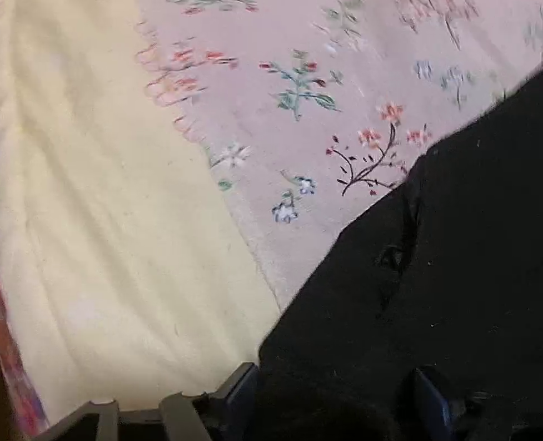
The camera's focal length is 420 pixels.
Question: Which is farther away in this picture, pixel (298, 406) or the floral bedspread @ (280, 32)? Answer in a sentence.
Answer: Seen from the camera, of pixel (298, 406) and the floral bedspread @ (280, 32) the further one is the floral bedspread @ (280, 32).

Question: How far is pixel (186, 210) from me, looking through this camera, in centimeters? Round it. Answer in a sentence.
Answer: Relative to the camera, pixel (186, 210) sits at a depth of 16 cm.

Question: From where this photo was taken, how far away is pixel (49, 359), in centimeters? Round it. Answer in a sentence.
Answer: The distance from the camera to pixel (49, 359) is 14 cm.

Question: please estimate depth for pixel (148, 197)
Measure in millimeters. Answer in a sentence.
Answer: The z-distance from the camera to pixel (148, 197) is 165 mm.

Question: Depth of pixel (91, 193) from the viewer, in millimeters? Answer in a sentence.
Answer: Relative to the camera, pixel (91, 193) sits at a depth of 165 mm.

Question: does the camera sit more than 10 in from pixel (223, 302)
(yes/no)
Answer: No

